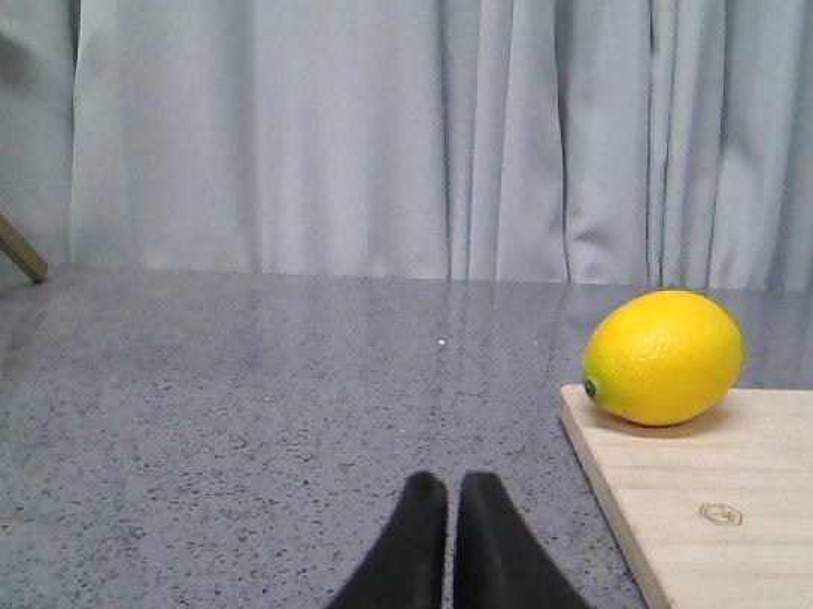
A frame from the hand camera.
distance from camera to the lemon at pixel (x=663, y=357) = 35.1 centimeters.
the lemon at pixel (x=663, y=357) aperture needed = 7.9 centimeters.
